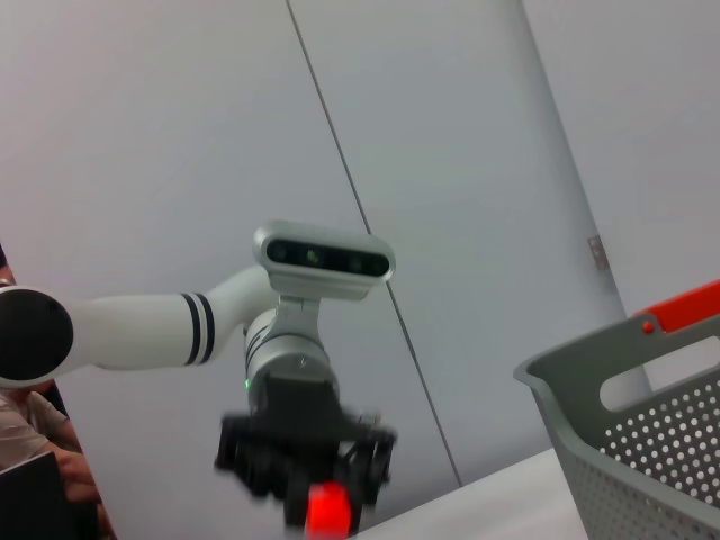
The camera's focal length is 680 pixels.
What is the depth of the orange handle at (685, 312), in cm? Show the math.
Real size ≈ 2.3 cm
Edge pixels: (678, 296), (690, 324)
Apparent size = √((690 - 678)² + (324 - 296)²) = 30 px
Depth = focal length · real size / apparent size = 680 · 2.3 / 30 = 52.1 cm
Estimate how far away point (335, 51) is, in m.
0.786
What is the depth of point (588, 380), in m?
0.516
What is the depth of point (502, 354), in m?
0.850
